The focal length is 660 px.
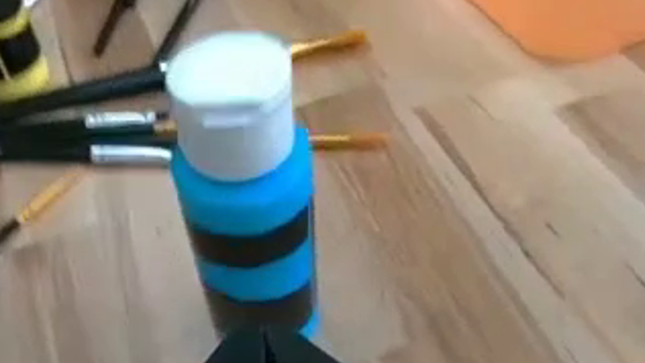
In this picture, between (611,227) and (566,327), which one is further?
(611,227)

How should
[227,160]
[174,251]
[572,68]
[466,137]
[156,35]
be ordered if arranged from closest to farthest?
[227,160], [174,251], [466,137], [572,68], [156,35]

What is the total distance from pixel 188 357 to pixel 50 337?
4.9 centimetres

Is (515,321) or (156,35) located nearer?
(515,321)

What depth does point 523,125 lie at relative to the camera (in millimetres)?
271

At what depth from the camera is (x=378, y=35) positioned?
314mm

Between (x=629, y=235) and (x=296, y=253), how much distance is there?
12.5 centimetres

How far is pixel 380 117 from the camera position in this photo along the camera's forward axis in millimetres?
276

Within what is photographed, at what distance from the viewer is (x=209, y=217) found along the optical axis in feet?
0.49

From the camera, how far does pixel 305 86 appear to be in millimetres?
292

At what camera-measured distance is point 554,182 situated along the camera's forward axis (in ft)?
0.82

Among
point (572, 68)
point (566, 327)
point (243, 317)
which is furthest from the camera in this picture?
point (572, 68)

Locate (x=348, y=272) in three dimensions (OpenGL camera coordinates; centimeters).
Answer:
(0.8, -3.1, -22.5)

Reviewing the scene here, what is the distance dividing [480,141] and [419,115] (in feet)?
0.09

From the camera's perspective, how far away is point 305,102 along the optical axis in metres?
0.28

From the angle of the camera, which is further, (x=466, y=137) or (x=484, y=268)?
(x=466, y=137)

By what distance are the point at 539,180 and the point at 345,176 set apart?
0.07 metres

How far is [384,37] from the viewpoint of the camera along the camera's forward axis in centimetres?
31.3

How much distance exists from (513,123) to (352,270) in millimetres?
93

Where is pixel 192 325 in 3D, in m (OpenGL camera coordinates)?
(-0.042, -0.047, -0.210)

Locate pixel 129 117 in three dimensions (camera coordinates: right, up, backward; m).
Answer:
(-0.082, 0.028, -0.276)

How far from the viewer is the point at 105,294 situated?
219 millimetres

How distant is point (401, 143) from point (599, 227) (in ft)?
0.24
